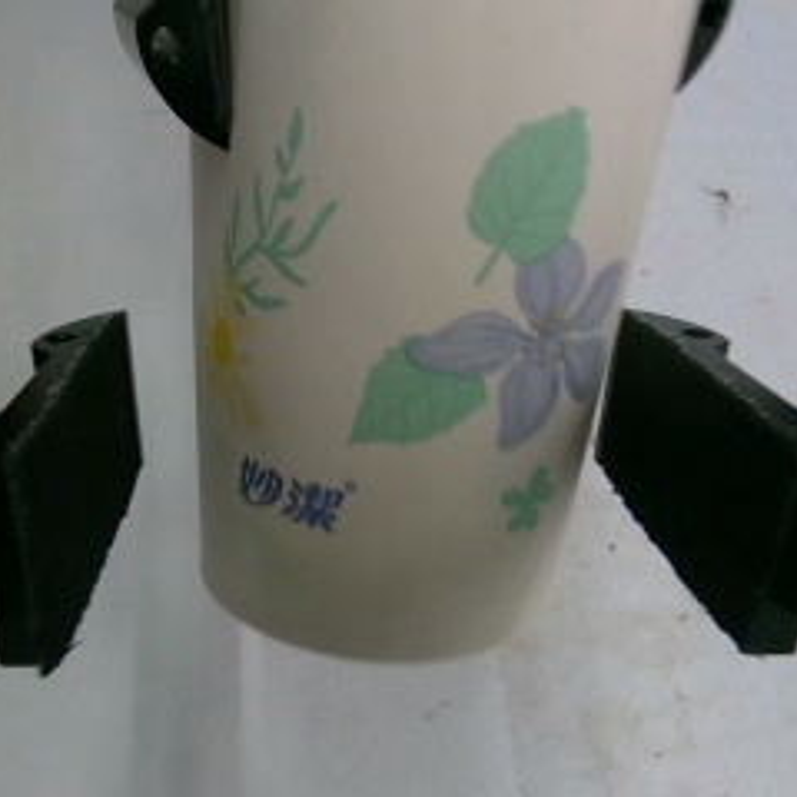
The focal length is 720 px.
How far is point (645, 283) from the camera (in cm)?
23.6
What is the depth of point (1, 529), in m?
0.070
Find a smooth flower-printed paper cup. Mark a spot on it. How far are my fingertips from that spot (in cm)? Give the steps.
Where the fingertips would meet: at (368, 439), depth ≈ 11.2 cm
Smooth flower-printed paper cup: at (423, 190), depth ≈ 6.4 cm
Ahead = object depth - fingertip depth = 6.4 - 11.2 = -4.8 cm
Right of the fingertips ≈ 0.1 cm
Down from the fingertips ≈ -2.5 cm
Total distance = √(ahead² + right² + down²) = √((-4.8)² + 0.1² + (-2.5)²) = 5.4 cm
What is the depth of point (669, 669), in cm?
19.5
